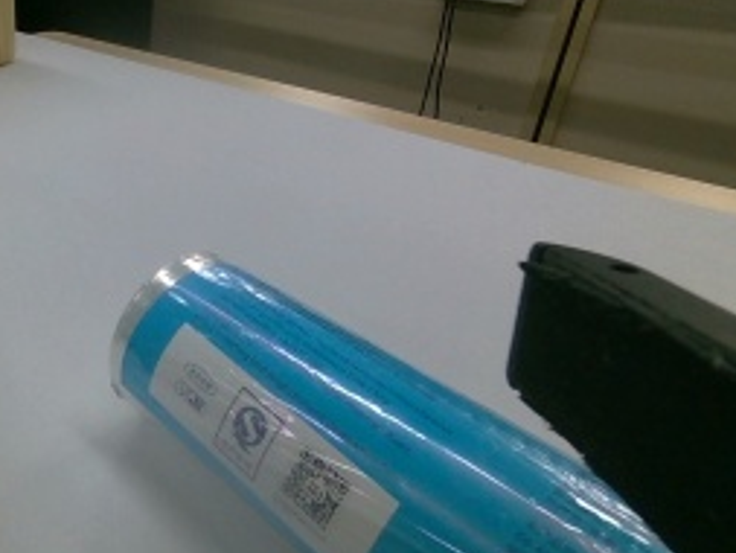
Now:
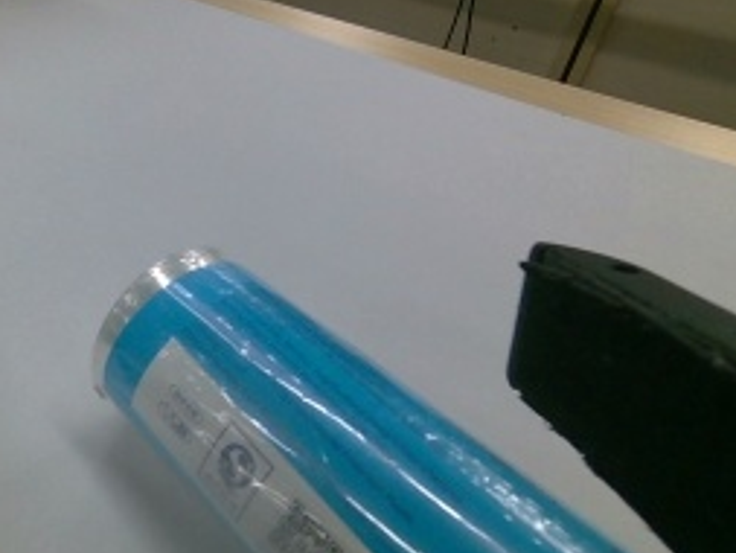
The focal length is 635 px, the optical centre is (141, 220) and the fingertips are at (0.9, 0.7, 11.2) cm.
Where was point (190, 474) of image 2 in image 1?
[206, 445]
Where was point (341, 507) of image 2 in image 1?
[348, 448]
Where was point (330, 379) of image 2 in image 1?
[330, 347]
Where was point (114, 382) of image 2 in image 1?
[132, 371]
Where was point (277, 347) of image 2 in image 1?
[280, 324]
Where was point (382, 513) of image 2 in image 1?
[383, 448]
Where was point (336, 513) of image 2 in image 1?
[343, 453]
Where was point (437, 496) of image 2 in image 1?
[431, 430]
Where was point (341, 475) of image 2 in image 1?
[346, 423]
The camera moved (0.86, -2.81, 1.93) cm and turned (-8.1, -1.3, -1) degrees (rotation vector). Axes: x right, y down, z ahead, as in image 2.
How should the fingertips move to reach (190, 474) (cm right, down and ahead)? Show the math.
Same point in image 1: (206, 445)
Lens distortion: small
With the camera's turn undone = (206, 445) rotated by (8.1, 1.3, 1) degrees = (215, 350)
Disparity in y = 350 - 474 = -124 px
Pixels from centre = 350 - 220 = 130 px
Depth = (focal length * move down - pixels from centre * move ahead) / disparity = (635 * (-2.81) - 130 * 1.93) / (-124) = (-1784.35 - 250.9) / (-124) = -2035.25 / (-124) = 16.4 cm
Right of the camera = (x - centre x) * depth / focal length = (190 - 141) * 16.4 / 635 = 1.3 cm
Down from the camera = (y - centre y) * depth / focal length = (474 - 220) * 16.4 / 635 = 6.6 cm
Offset = (right, down, depth) - fingertips = (1.3, 6.6, 16.4) - (0.9, 0.7, 11.2) = (0.4, 5.9, 5.2) cm
Between the fingers? no
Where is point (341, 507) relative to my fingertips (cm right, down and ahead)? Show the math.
Same point in image 1: (348, 448)
Lens distortion: small
With the camera's turn undone = (348, 448) rotated by (8.1, 1.3, 1) degrees = (352, 356)
Disparity in y = 356 - 507 = -151 px
Pixels from centre = 356 - 220 = 136 px
Depth = (focal length * move down - pixels from centre * move ahead) / disparity = (635 * (-2.81) - 136 * 1.93) / (-151) = (-1784.35 - 262.48) / (-151) = -2046.83 / (-151) = 13.6 cm
Right of the camera = (x - centre x) * depth / focal length = (341 - 141) * 13.6 / 635 = 4.3 cm
Down from the camera = (y - centre y) * depth / focal length = (507 - 220) * 13.6 / 635 = 6.1 cm
Offset = (right, down, depth) - fingertips = (4.3, 6.1, 13.6) - (0.9, 0.7, 11.2) = (3.4, 5.4, 2.4) cm
Between the fingers? no
